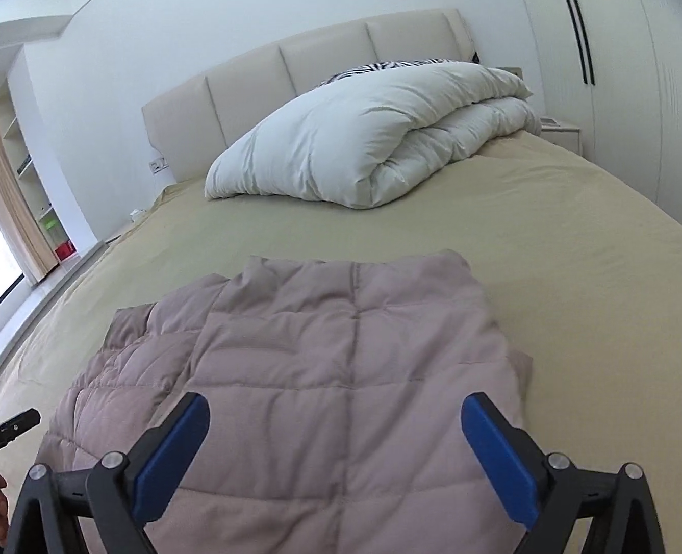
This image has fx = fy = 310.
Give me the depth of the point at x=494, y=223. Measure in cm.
About 41.8 centimetres
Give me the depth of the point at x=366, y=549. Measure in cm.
About 10.9 centimetres
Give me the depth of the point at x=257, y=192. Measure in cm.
About 87.4 centimetres
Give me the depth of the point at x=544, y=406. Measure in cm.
About 18.7 centimetres
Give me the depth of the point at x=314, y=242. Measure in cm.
About 53.4 centimetres
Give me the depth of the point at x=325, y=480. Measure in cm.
About 14.3 centimetres
